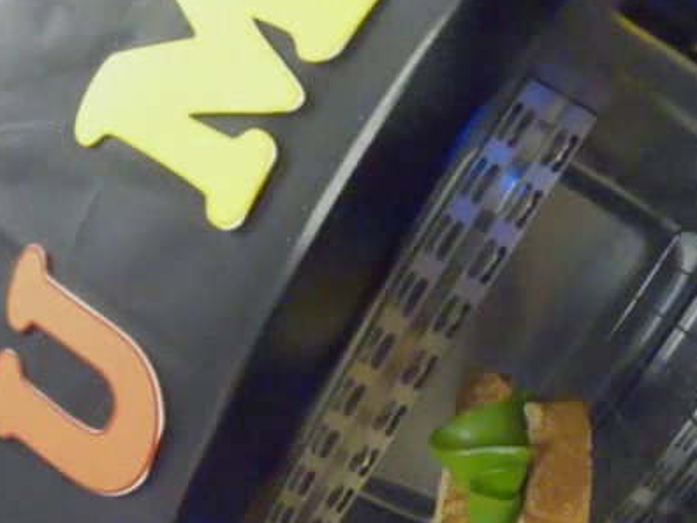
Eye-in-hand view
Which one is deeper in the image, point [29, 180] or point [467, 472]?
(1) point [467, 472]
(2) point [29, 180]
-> (2)
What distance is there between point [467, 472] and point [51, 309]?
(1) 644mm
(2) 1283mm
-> (1)
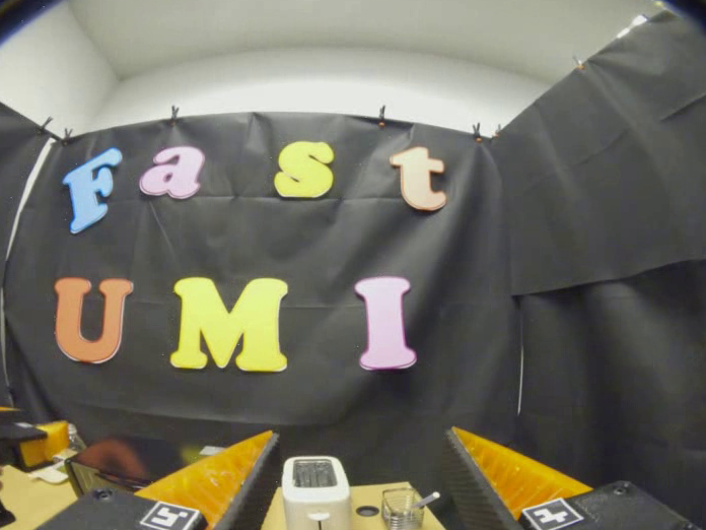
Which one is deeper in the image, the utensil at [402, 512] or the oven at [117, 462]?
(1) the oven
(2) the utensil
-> (1)
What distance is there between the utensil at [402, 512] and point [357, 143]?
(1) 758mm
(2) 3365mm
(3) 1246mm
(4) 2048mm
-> (3)
